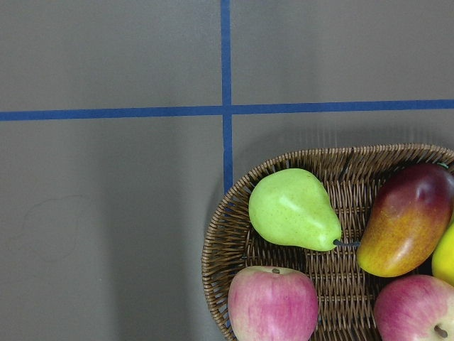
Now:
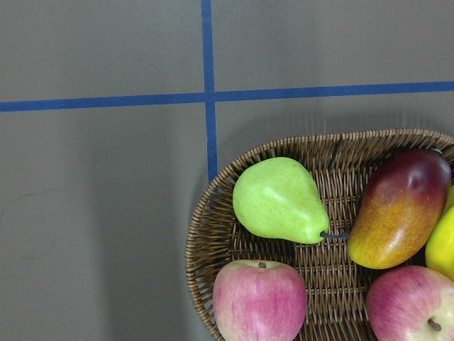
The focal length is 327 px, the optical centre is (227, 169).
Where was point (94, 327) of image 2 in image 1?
[110, 329]
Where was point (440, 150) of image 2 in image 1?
[446, 165]
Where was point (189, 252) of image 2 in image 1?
[206, 257]
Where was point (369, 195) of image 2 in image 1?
[378, 206]
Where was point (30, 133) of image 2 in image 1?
[55, 141]
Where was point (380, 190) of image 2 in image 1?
[389, 201]
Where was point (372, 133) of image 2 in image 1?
[381, 147]
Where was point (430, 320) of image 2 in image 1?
[437, 326]
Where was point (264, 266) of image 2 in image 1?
[277, 272]
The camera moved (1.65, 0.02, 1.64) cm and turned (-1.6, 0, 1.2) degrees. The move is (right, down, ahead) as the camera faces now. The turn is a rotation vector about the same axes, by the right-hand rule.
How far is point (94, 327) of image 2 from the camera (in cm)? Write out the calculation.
Match in image 1: (110, 329)
Lens distortion: small
Corrected for the turn = (110, 329) rotated by (1.6, 0, -1.2) degrees = (115, 320)
Disparity in x = 115 − 94 = 21 px
Pixels from centre = 115 − 227 = -112 px
Depth = (focal length × move right − pixels from centre × move ahead) / disparity = (327 × 1.65 − (-112) × 1.64) / 21 = (539.55 − (-183.68)) / 21 = 723.23 / 21 = 34.4 cm
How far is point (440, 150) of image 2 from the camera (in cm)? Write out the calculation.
Match in image 1: (446, 165)
Lens distortion: small
Corrected for the turn = (446, 165) rotated by (1.6, 0, -1.2) degrees = (446, 151)
Disparity in x = 446 − 440 = 6 px, too small to triangulate
Depth by eye ≈ 29.6 cm
